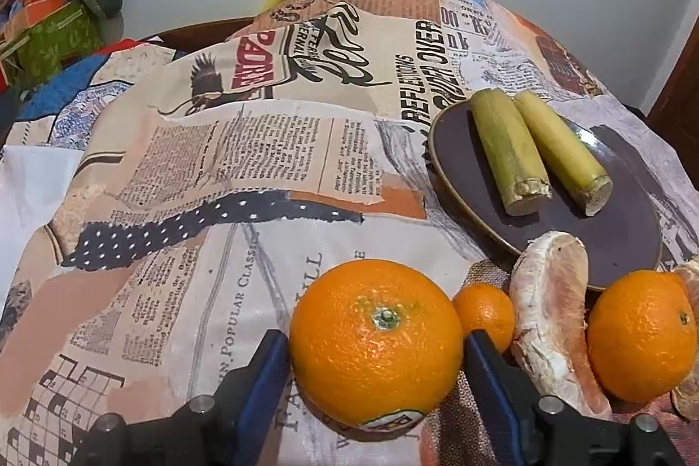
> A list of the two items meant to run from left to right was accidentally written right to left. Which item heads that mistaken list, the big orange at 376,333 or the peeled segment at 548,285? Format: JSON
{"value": "the peeled segment"}
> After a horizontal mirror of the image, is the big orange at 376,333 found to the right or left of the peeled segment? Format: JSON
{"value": "right"}
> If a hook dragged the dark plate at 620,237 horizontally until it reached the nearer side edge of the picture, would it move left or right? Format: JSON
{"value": "right"}
